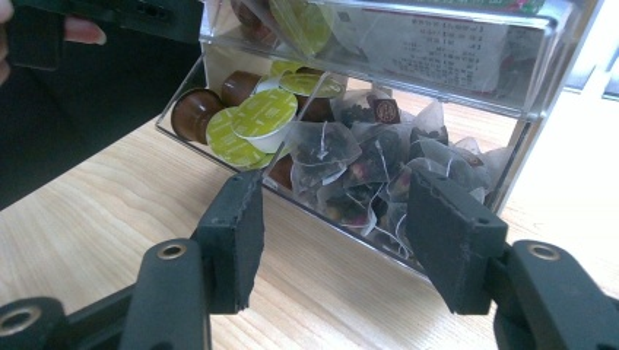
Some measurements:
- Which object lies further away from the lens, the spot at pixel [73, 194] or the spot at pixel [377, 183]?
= spot at pixel [73, 194]
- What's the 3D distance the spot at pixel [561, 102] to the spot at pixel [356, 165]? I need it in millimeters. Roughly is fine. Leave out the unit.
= 300
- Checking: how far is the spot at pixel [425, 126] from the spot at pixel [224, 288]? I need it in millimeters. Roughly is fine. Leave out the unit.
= 188
